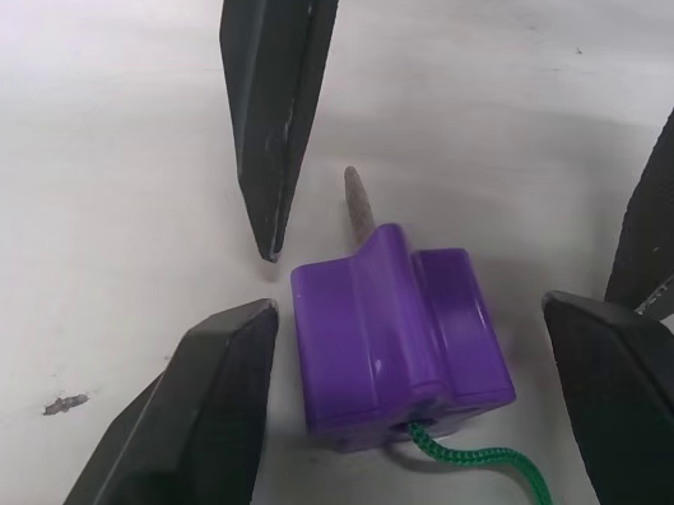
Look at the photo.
1. how wide the purple block @ <399, 347> is (m)? Number only.
0.032
